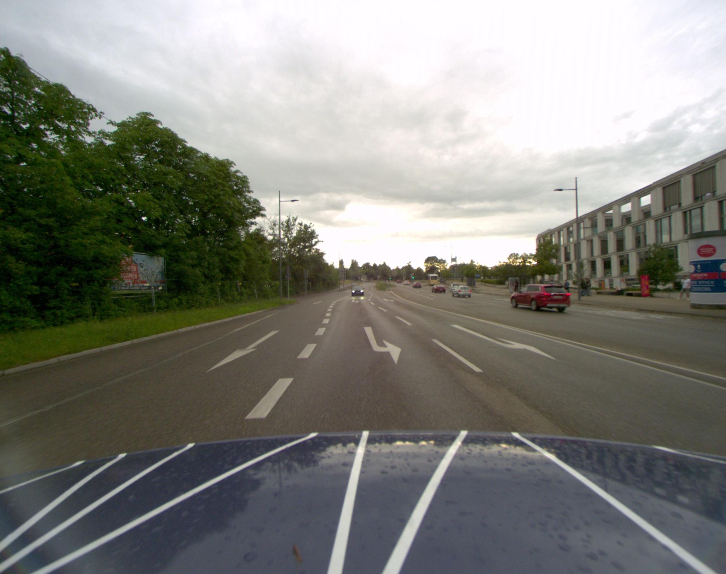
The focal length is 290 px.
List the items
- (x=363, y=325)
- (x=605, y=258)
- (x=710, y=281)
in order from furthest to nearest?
1. (x=605, y=258)
2. (x=710, y=281)
3. (x=363, y=325)

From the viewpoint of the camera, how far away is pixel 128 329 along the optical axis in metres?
9.83

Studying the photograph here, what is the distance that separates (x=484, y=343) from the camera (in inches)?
311

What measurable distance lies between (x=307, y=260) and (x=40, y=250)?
35.5 m

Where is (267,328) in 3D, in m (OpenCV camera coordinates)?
(-3.96, 1.72, 12.10)

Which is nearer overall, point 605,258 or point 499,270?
point 605,258

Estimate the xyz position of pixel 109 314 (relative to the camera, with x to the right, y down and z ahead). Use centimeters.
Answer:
(-1152, 124, 1341)

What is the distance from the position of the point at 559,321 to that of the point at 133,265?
2194 centimetres

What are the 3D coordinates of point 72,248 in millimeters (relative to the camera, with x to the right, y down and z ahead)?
(-10912, -1443, 11079)

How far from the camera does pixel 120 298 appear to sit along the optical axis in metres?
14.5

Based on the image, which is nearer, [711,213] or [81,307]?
[81,307]

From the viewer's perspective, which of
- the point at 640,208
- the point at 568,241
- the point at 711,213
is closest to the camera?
the point at 711,213

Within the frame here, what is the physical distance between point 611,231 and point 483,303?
40842mm

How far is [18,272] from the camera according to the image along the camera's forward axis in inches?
405

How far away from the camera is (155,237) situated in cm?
1765

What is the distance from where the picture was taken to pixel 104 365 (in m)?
6.94

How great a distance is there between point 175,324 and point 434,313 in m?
12.0

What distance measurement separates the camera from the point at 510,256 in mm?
58072

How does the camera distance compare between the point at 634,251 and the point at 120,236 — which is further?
the point at 634,251

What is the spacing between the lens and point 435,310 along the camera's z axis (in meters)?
17.3

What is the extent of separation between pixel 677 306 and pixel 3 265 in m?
31.9

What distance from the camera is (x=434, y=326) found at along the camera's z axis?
1092cm

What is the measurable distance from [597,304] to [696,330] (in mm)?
10349
